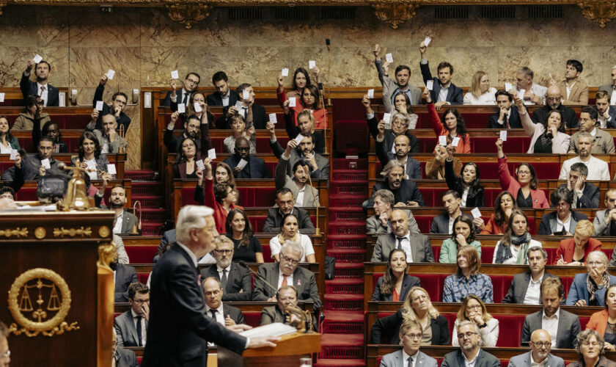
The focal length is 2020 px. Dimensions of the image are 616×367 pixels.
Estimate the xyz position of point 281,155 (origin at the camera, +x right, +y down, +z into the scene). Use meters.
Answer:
(-0.18, -0.19, 13.49)

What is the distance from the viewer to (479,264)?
1069 cm

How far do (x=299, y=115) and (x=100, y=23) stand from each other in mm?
4884

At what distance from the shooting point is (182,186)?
13.2 m

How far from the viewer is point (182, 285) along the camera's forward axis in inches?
208

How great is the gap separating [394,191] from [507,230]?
5.70 ft

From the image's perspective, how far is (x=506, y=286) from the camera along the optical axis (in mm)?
11142

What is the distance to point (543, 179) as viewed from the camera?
13739mm

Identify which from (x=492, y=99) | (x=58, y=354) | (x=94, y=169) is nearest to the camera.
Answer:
(x=58, y=354)

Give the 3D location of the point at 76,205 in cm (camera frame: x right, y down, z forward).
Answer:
(-60, 6, 521)

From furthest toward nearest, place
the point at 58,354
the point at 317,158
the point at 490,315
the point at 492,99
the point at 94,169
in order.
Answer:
the point at 492,99, the point at 317,158, the point at 490,315, the point at 94,169, the point at 58,354

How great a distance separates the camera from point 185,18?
60.2 ft

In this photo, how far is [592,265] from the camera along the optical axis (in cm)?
1056

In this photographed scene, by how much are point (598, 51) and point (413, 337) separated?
9.08m

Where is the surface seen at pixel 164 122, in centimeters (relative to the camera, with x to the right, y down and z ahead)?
(-113, -48, 1590)

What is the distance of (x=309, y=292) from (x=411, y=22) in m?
7.96

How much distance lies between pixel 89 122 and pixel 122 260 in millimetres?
4972

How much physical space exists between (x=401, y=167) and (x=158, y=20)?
5959 mm

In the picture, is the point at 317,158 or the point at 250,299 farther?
the point at 317,158

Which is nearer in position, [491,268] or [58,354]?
[58,354]

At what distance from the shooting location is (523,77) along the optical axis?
53.3ft

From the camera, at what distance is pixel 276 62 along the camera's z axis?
60.9 ft

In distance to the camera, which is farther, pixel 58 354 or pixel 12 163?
pixel 12 163
